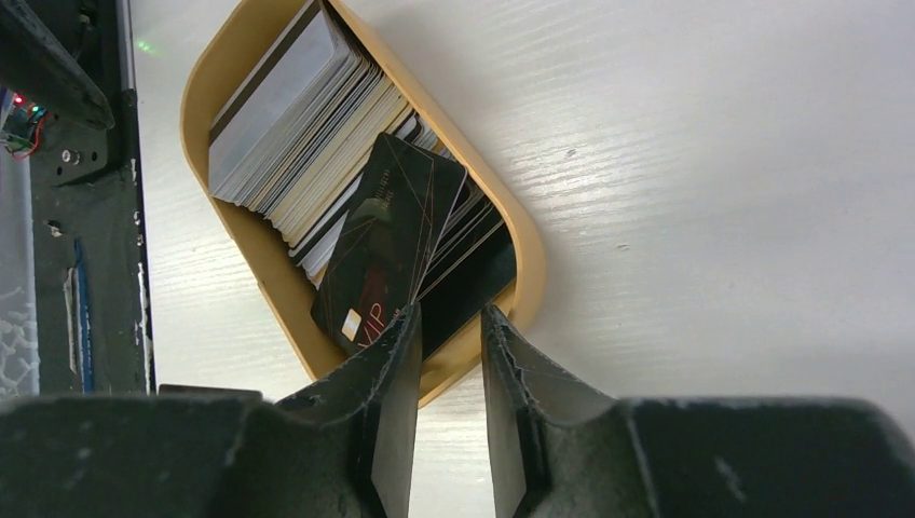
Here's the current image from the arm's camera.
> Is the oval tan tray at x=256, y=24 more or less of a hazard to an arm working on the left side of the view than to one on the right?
more
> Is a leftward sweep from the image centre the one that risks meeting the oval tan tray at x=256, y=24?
yes
